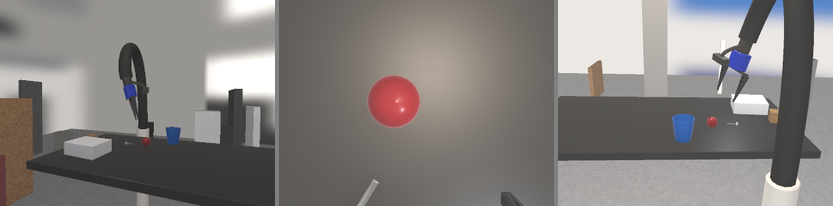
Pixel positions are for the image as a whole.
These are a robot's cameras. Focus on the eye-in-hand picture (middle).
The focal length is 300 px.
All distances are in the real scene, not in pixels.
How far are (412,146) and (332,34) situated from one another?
0.389 feet

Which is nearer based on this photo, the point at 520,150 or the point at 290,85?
the point at 290,85

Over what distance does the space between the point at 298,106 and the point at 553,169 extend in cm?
24.2

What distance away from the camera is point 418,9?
0.874 ft

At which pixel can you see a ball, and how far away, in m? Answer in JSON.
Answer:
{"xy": [393, 101], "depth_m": 0.220}

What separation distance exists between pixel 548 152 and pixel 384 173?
0.159 metres

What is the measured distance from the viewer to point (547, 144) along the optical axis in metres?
0.288

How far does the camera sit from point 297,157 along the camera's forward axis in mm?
249

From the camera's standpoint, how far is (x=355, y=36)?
257 mm

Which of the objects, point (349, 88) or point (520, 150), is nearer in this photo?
point (349, 88)

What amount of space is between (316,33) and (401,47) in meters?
0.073

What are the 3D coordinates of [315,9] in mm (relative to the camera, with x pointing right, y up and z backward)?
(-85, 78, -251)

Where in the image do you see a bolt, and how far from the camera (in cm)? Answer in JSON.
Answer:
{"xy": [368, 193], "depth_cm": 24.9}

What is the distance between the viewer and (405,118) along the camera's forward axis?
0.747 ft

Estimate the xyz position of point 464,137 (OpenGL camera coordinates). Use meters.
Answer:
(0.044, -0.031, -0.274)

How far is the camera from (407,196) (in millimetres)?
264

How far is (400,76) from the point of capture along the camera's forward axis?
0.767 feet

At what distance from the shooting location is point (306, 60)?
0.250m
